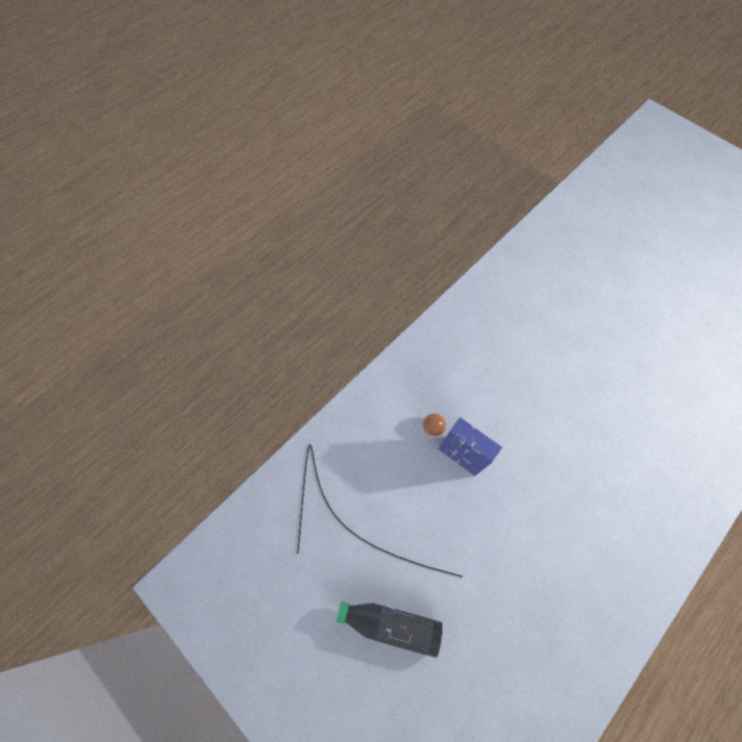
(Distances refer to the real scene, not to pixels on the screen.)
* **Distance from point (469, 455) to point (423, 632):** 27.5 cm
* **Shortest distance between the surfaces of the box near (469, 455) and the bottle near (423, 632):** 24.0 cm
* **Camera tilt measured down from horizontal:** 67°
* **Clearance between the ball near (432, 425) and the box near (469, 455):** 0.9 cm
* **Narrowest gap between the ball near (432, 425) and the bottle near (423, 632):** 28.8 cm
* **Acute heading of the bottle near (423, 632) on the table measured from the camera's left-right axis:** 14°
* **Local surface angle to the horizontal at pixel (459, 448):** 90°
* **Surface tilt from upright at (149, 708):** 0°
